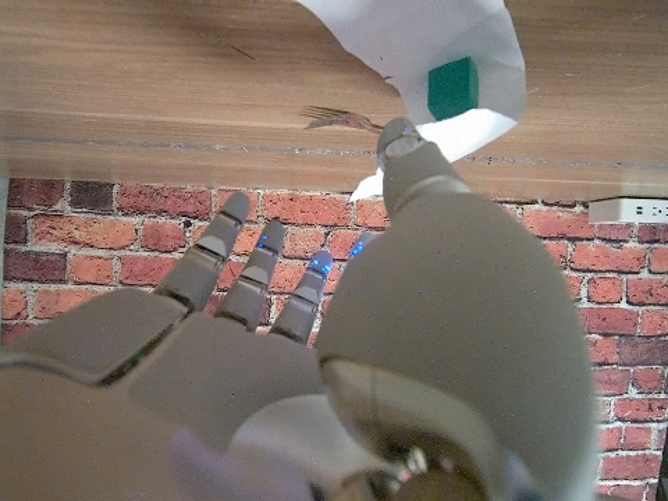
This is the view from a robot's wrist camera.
measured depth of point (604, 291) = 775 mm
point (578, 52) to point (604, 291) dist = 769 mm
point (189, 176) camera depth = 533 mm
point (192, 160) z-depth = 436 mm
